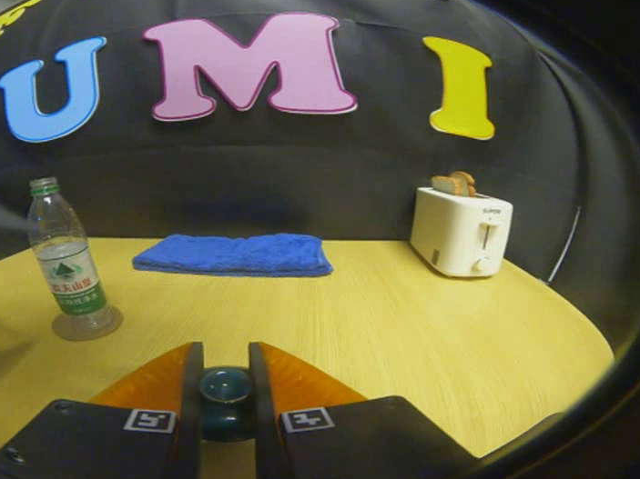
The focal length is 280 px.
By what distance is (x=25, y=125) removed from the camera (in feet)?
0.92

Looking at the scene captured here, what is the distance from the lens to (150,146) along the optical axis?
42.3 centimetres

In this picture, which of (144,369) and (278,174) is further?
(278,174)

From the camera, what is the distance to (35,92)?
247 mm

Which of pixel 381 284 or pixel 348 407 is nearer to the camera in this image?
pixel 348 407

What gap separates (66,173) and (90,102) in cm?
20.6

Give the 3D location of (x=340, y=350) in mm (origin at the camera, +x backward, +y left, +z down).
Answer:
(-264, -30, 126)

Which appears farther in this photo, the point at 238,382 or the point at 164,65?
the point at 164,65

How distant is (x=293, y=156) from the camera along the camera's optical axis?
49.0cm

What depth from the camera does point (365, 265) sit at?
486 millimetres

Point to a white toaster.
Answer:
[461,232]

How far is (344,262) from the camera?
0.49 meters

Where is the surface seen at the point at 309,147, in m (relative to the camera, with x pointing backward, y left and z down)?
(-0.485, 0.007, -0.191)

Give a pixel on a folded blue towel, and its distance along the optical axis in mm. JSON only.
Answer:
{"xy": [233, 255], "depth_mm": 458}

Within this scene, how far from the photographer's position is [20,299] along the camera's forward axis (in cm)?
21.9

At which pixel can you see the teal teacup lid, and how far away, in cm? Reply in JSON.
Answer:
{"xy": [227, 398], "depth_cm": 9.1}

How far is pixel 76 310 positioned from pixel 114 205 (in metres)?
0.37

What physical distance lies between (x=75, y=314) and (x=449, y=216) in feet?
1.80

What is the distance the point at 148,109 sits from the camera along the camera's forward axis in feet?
1.25

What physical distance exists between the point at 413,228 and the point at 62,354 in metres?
0.62
